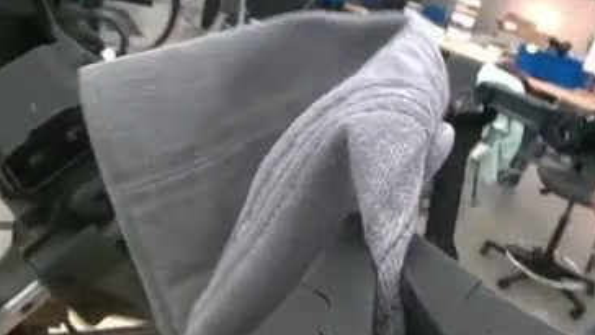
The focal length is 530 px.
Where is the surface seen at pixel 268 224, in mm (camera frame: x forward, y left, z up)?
(113, 6, -12)

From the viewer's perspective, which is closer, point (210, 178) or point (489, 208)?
point (210, 178)

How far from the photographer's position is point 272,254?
0.370 feet

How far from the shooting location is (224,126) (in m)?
0.136

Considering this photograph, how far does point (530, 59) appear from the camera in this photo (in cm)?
361.9

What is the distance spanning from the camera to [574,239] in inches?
137.98

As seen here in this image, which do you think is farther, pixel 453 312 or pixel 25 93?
pixel 25 93

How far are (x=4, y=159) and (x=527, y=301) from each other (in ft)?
9.544

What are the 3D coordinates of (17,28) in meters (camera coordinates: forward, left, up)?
(0.263, 0.139, 0.069)

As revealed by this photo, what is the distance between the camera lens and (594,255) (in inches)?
132.68

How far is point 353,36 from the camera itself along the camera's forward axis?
0.412ft

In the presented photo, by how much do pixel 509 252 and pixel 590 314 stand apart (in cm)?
50.7

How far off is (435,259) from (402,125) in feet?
0.096

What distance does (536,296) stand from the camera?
2.781 meters

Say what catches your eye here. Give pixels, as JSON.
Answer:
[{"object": "grey hat", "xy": [381, 283]}]

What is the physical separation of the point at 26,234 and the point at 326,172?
18.6 centimetres

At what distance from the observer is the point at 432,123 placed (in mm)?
106

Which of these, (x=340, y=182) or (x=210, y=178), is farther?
(x=210, y=178)
